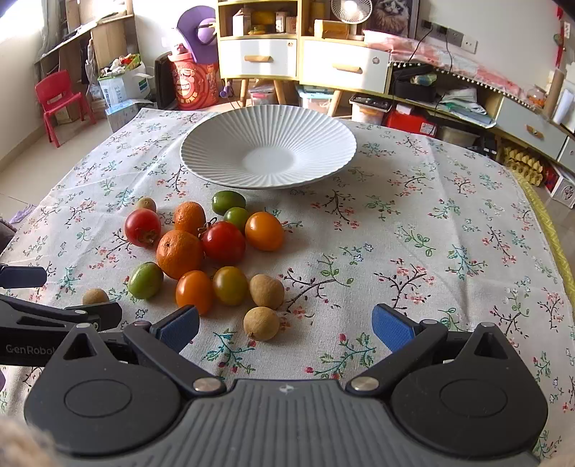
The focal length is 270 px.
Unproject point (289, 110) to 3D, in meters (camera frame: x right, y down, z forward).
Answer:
(0.007, -0.193, 0.354)

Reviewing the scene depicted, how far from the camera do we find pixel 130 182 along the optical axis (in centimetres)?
31.1

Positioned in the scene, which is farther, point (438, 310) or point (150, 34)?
point (150, 34)

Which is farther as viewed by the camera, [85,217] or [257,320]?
[85,217]

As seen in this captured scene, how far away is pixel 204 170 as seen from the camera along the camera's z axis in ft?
0.859

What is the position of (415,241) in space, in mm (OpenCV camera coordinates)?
(127, -3, 239)

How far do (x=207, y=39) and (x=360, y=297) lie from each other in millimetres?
1332

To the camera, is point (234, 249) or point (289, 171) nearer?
point (234, 249)

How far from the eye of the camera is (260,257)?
0.229 metres

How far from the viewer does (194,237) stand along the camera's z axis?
0.212 m

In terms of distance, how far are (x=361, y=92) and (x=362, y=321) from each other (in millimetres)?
1090

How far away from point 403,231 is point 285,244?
4.63 inches

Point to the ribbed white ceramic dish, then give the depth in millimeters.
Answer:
(201,158), 282 millimeters

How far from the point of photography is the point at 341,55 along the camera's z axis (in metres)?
0.860

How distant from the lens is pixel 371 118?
1.062 m

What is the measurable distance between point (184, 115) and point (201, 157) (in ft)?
0.791

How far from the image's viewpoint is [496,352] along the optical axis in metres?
0.062

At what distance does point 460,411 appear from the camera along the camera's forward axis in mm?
38
